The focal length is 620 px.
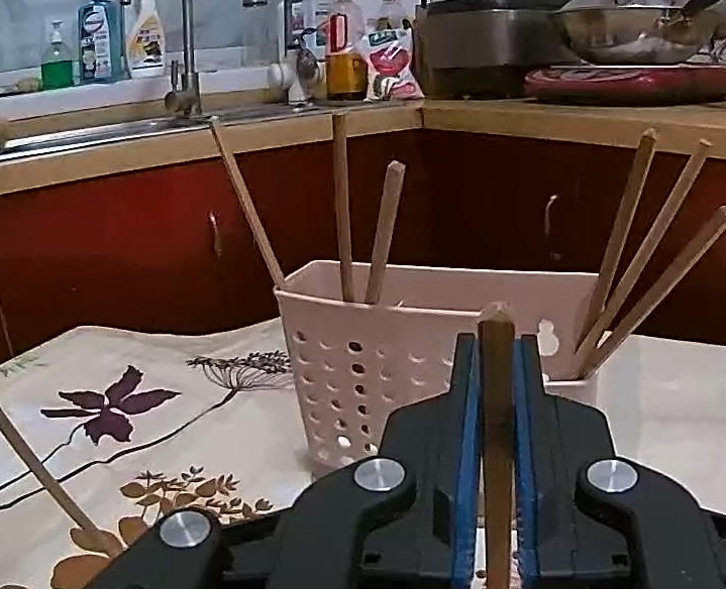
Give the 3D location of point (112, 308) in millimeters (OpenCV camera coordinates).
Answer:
(-391, 32, 915)

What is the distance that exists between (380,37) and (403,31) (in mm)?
58

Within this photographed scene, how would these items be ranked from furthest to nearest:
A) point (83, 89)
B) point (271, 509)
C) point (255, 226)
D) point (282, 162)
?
point (83, 89)
point (282, 162)
point (271, 509)
point (255, 226)

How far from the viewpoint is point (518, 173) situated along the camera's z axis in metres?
0.933

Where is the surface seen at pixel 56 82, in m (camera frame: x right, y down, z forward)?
(-0.742, -0.451, 1.273)

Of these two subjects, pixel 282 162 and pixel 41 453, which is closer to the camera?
pixel 41 453

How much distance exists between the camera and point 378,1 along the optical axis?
1400 mm

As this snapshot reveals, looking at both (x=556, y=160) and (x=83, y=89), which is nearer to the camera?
(x=556, y=160)

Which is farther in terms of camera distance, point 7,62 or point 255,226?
point 7,62

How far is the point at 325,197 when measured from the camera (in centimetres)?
105.6

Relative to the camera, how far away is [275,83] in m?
1.469

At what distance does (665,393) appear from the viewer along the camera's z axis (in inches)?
18.86

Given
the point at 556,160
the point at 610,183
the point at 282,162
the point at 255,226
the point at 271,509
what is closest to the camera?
the point at 255,226

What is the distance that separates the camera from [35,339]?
87.1cm

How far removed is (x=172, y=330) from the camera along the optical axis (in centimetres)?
96.5

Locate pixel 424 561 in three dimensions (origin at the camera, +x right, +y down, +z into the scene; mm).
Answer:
(6, 34, 73)

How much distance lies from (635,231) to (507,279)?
48.3 cm

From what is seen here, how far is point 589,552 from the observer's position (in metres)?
0.071

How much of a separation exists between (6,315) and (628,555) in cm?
96.6

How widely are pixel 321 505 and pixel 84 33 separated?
1.477 metres

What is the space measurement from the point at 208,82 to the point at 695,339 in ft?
3.989

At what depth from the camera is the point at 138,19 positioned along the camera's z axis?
134.9 centimetres

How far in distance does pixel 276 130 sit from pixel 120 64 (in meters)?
0.646
